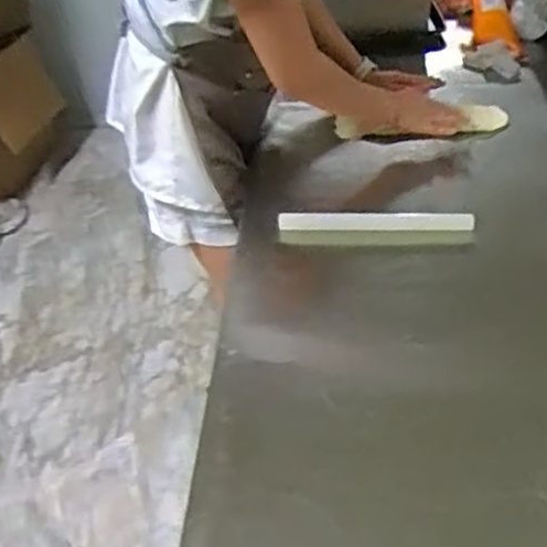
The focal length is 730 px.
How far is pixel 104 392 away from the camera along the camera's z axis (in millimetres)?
2051

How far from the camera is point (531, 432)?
787 millimetres

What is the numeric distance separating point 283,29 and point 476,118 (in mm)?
405

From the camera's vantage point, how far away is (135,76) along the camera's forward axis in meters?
1.292

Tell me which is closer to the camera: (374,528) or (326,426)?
(374,528)

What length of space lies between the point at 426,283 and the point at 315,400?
28.0 centimetres

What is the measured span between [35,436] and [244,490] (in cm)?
132.7

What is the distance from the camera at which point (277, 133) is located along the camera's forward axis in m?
1.408

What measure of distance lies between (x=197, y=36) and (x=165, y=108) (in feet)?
0.430

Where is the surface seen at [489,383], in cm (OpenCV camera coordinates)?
(26.4, 13.4, 85.7)

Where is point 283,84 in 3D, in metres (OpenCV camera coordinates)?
(0.026, -0.340, 1.339)

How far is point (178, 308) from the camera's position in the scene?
2271 mm

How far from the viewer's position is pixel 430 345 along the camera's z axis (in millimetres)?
937

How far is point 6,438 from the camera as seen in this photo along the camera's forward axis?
1.958 meters

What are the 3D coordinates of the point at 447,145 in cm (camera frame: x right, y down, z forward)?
(32.6, -23.9, 132.9)

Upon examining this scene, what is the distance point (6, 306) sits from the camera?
2.330m

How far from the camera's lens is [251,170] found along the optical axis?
132.1 centimetres

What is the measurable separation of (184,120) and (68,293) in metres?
1.344

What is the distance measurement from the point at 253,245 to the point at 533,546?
0.643 meters
